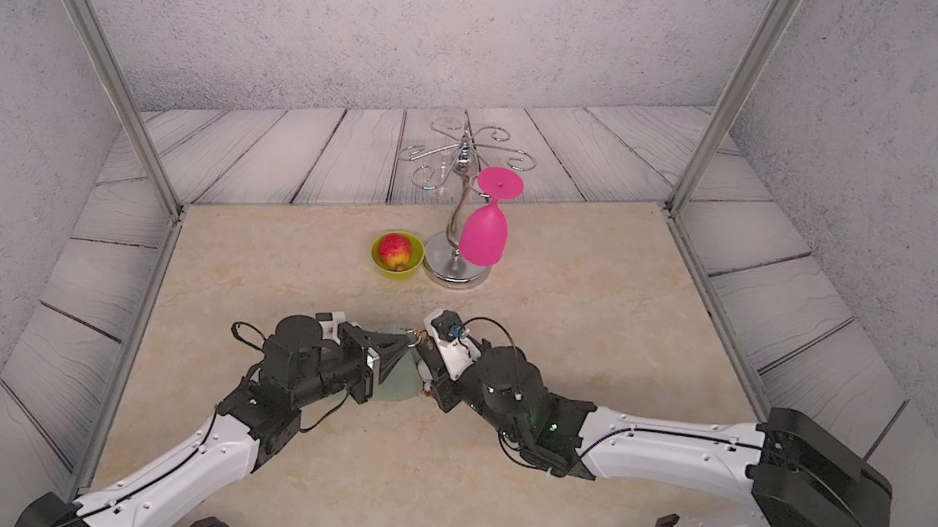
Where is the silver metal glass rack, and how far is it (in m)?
(463, 146), 0.906 m
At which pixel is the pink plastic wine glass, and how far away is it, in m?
(485, 231), 0.911 m
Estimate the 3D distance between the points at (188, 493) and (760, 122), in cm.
110.8
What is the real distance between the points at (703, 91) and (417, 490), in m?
0.923
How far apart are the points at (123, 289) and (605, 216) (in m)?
1.052
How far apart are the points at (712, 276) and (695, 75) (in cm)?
42.7
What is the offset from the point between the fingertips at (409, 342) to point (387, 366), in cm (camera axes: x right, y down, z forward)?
-3.1, 2.5, -4.5
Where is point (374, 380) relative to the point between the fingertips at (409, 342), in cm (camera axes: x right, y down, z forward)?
-4.8, 4.0, -6.1
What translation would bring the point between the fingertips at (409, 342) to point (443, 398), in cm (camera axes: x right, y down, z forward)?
4.5, 6.5, -6.0
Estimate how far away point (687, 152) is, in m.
1.169
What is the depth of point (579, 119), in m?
1.099
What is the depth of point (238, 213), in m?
1.237
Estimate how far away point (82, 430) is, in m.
0.927
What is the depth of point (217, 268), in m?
1.125
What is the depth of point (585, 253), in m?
1.151
